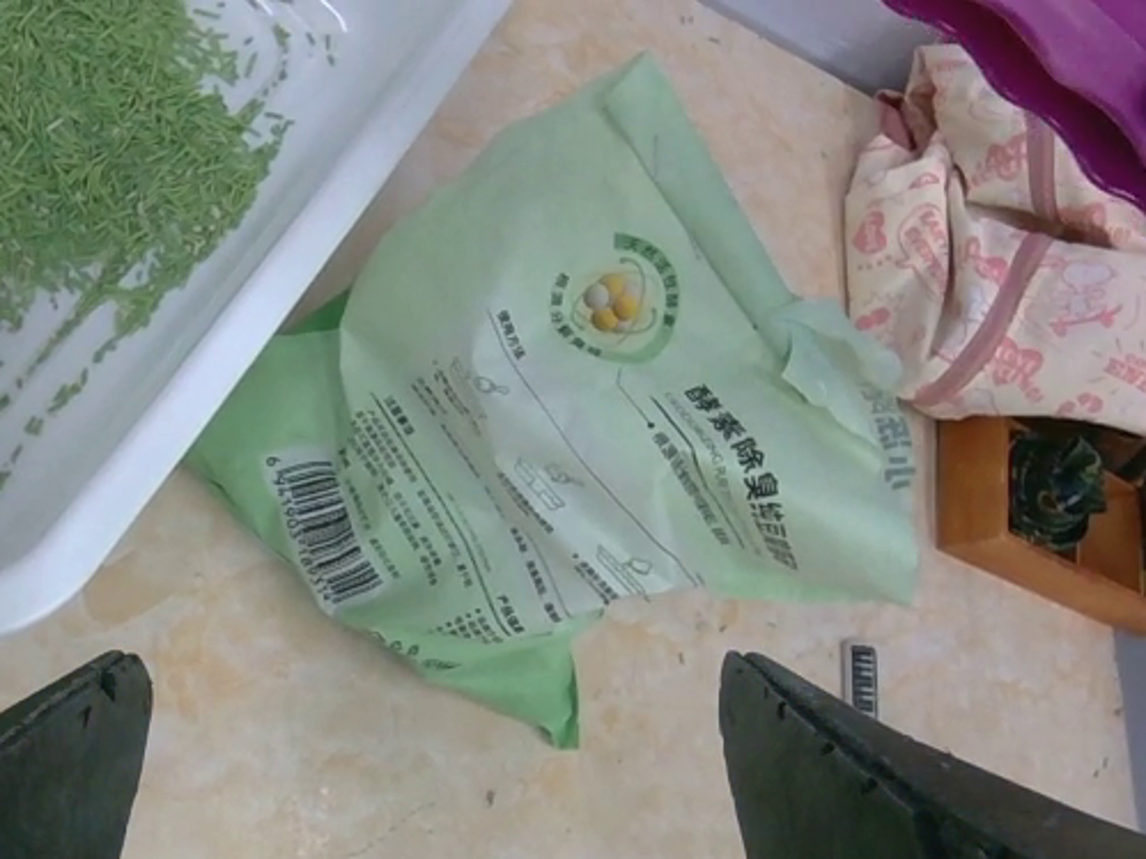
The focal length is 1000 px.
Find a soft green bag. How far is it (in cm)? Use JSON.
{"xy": [575, 423], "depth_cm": 34.7}
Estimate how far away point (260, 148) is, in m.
0.478
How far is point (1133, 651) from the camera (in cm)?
80.0
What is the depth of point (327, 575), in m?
0.398
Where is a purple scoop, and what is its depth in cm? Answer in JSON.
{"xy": [1082, 56], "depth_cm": 18.2}
